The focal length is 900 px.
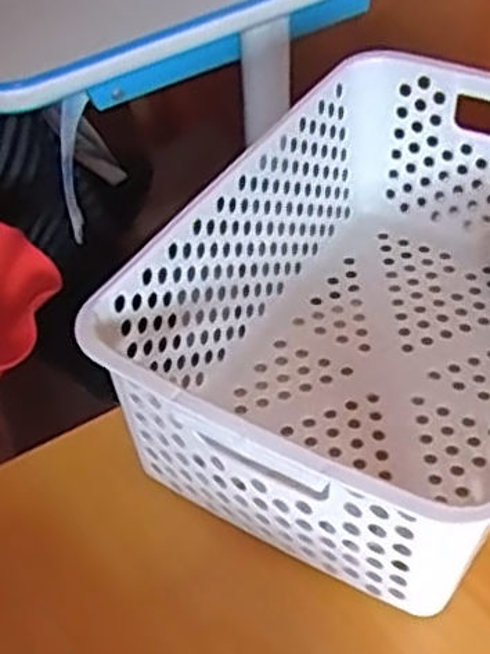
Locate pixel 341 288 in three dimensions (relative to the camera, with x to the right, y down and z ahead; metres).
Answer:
(0.063, -0.024, 0.586)

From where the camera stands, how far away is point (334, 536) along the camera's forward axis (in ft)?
1.287

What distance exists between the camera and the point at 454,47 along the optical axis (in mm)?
920

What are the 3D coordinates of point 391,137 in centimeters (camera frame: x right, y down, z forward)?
(9.7, -12.5, 60.1)

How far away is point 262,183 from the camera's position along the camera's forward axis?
1.703 feet

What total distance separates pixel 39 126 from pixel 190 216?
0.350m

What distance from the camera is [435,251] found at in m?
0.606

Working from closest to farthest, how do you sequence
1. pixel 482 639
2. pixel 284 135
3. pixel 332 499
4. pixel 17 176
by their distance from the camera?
pixel 332 499, pixel 482 639, pixel 284 135, pixel 17 176

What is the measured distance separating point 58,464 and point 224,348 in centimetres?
11.8

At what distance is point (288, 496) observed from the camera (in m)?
0.387

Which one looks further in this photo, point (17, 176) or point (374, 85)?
point (17, 176)

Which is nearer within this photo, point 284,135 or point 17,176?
point 284,135

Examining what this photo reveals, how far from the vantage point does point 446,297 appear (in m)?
0.575

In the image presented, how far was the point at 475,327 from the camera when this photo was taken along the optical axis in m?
0.554

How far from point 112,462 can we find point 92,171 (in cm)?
64.5

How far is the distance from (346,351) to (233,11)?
222 millimetres

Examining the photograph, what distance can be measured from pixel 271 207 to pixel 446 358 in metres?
0.137

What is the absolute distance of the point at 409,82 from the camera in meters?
0.577

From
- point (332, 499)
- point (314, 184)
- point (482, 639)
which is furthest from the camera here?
point (314, 184)

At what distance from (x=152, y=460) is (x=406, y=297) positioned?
8.43 inches

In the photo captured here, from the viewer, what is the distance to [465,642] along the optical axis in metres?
0.410

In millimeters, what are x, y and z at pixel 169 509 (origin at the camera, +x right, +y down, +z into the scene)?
(-39, 95, 464)

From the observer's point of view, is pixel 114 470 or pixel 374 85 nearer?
pixel 114 470
